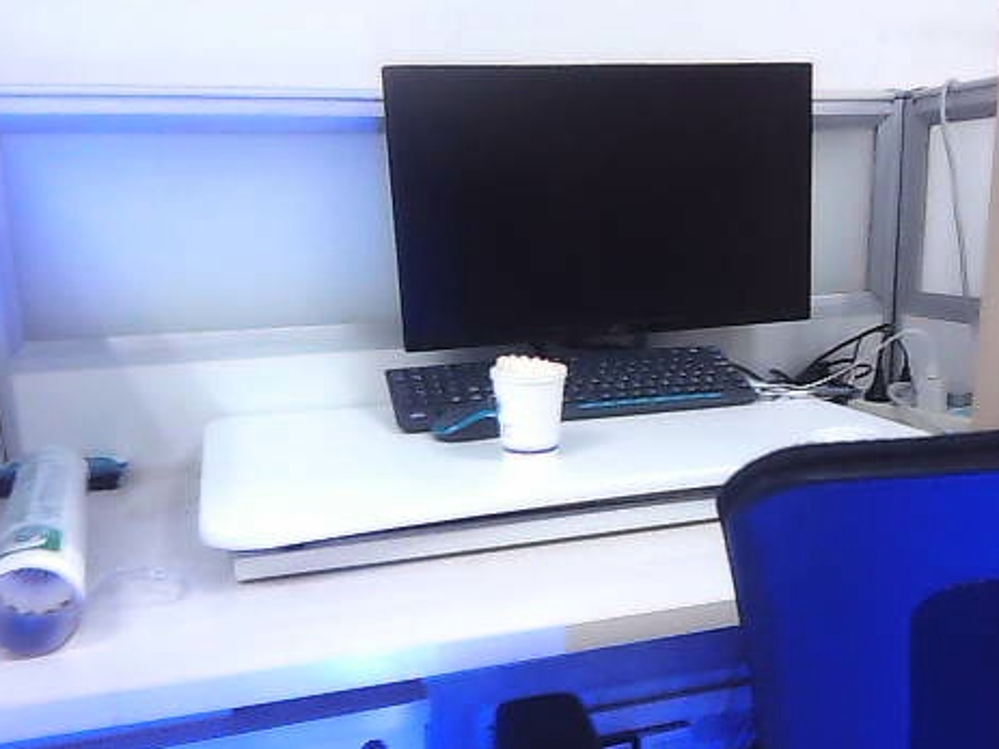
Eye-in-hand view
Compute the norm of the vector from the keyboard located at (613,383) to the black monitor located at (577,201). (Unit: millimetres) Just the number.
221

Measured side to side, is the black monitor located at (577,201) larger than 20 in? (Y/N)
N

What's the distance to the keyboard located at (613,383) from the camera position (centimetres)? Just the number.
119.6

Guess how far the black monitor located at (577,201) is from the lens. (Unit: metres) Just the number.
1.147

